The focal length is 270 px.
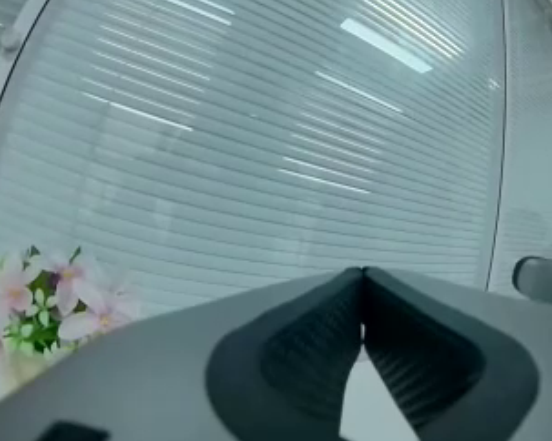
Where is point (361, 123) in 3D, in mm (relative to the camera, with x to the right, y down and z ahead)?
(160, -184, 485)

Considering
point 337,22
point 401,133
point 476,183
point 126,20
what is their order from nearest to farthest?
point 126,20
point 337,22
point 401,133
point 476,183

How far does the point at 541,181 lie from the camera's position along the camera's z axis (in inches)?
28.18

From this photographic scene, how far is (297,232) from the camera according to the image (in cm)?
49.2

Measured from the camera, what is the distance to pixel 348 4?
42.6 centimetres

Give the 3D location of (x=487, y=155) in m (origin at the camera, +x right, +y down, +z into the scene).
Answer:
(0.581, -0.150, 0.601)

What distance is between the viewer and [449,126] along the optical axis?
54.8 centimetres

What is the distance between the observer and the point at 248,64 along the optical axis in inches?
16.06

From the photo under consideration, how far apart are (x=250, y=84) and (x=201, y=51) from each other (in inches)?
3.72

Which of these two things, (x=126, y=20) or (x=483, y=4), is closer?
(x=126, y=20)

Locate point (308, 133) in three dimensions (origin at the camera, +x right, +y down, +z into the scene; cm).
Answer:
(5.3, -14.8, 46.1)

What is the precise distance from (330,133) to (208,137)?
0.211 m

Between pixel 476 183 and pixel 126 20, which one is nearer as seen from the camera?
pixel 126 20

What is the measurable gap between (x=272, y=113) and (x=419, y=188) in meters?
0.364

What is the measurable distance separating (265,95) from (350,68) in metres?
0.184

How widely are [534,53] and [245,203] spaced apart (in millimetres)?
1242

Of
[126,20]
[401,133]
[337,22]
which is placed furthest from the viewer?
[401,133]

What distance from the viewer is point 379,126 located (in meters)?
0.497

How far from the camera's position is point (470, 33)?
524 millimetres

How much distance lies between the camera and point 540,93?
2.176 ft

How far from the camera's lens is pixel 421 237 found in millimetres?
576

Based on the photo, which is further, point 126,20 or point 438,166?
point 438,166

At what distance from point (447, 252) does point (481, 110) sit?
1.355 feet
